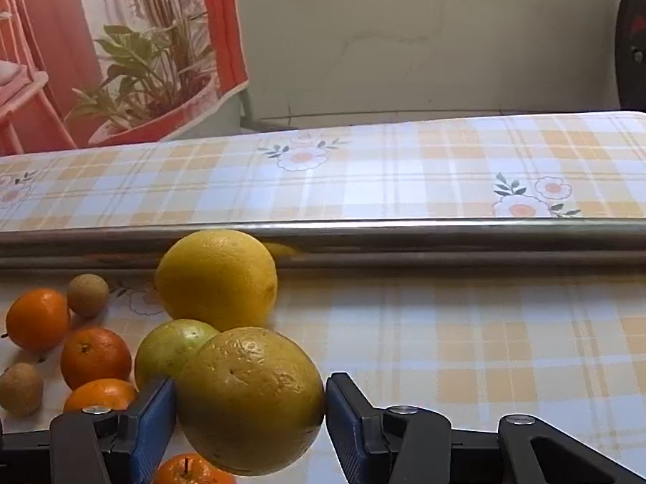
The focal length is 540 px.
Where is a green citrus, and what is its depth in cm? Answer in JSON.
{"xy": [172, 351], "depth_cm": 23.4}
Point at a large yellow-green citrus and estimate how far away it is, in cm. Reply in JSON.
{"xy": [250, 401], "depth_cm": 12.3}
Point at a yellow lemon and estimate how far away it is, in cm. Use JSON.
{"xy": [217, 277], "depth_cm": 25.8}
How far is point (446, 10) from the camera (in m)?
1.168
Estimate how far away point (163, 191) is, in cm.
41.4
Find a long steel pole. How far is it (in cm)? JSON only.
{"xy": [418, 243], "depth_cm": 28.0}
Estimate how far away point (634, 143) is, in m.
0.348
